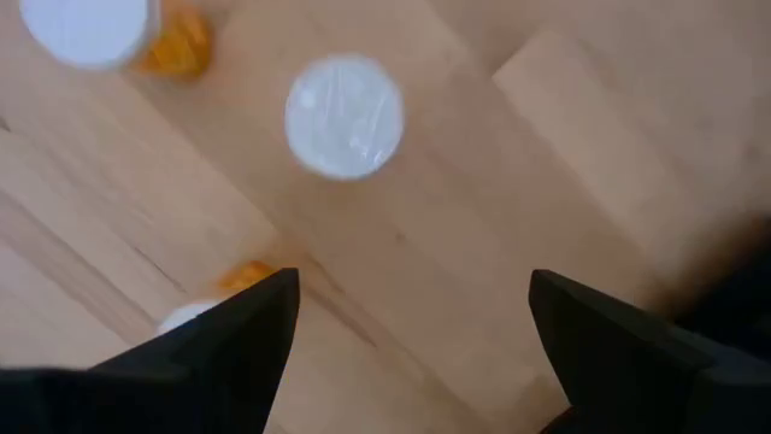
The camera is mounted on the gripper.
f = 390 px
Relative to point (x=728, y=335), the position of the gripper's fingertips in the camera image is higher.
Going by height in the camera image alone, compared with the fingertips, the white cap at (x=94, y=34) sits higher.
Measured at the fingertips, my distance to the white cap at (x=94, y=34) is 14.4 centimeters.
